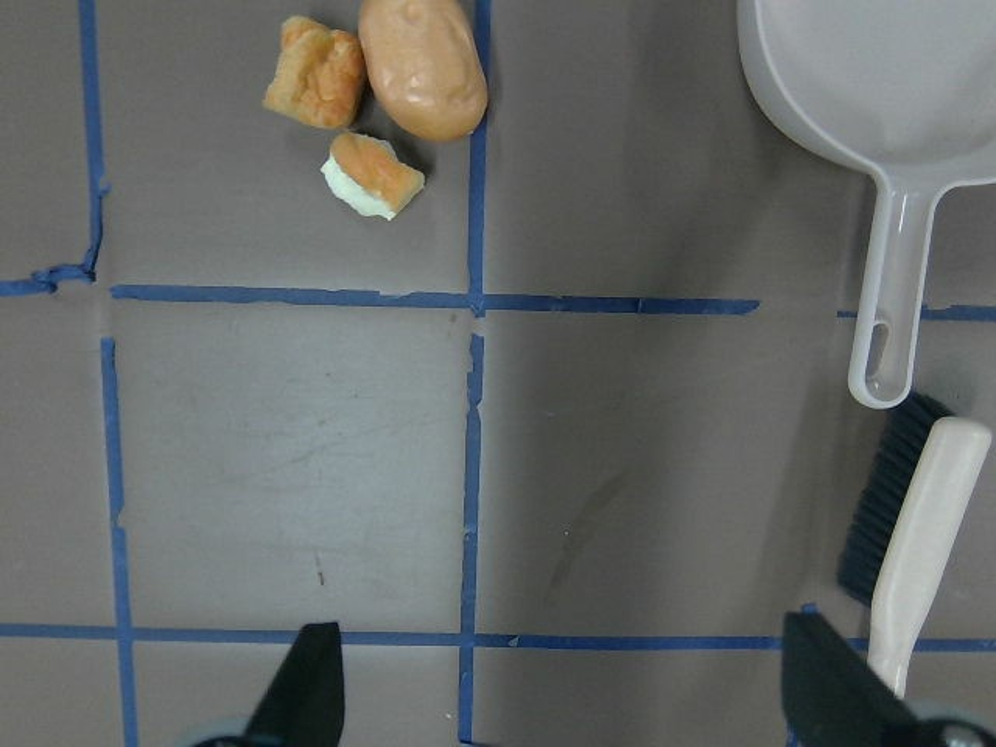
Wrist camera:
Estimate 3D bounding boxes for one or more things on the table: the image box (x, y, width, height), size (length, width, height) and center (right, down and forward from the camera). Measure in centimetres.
bread piece: [321, 132, 104, 87], [5.3, 4.1, 4.4], [-7.5, -11.7, 43.5] cm

